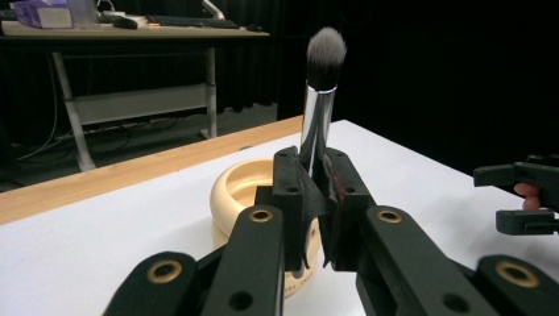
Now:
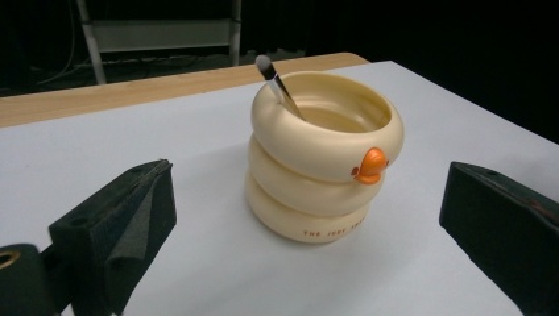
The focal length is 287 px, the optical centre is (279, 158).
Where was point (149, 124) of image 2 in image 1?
[130, 206]
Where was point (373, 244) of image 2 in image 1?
[323, 294]
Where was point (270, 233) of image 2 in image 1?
hidden
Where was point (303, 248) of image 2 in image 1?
hidden
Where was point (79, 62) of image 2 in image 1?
[62, 134]
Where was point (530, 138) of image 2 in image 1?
[462, 179]
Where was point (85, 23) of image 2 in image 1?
[67, 100]
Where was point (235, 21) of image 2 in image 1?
[210, 85]
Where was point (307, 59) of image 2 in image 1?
[272, 125]
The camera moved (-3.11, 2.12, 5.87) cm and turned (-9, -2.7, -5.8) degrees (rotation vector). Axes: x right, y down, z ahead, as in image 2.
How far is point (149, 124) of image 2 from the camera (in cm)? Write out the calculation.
Same point in image 1: (130, 206)
Lens distortion: small
With the camera's turn undone = (130, 206) rotated by (9, 2.7, 5.8) degrees = (146, 146)
Disparity in y = 146 - 124 = 22 px
Pixels from centre = 146 - 158 = -12 px
Depth = (focal length × move down - pixels from centre × move ahead) / disparity = (287 × 2.12 - (-12) × 5.87) / 22 = (608.44 - (-70.44)) / 22 = 678.88 / 22 = 30.9 cm
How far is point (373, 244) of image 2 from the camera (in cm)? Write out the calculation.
Same point in image 1: (323, 294)
Lens distortion: small
With the camera's turn undone = (323, 294) rotated by (9, 2.7, 5.8) degrees = (323, 247)
Disparity in x = 323 - 373 = -50 px
Pixels from centre = 323 - 279 = 44 px
Depth = (focal length × move right - pixels from centre × move ahead) / disparity = (287 × (-3.11) - 44 × 5.87) / (-50) = (-892.57 - 258.28) / (-50) = -1150.85 / (-50) = 23.0 cm
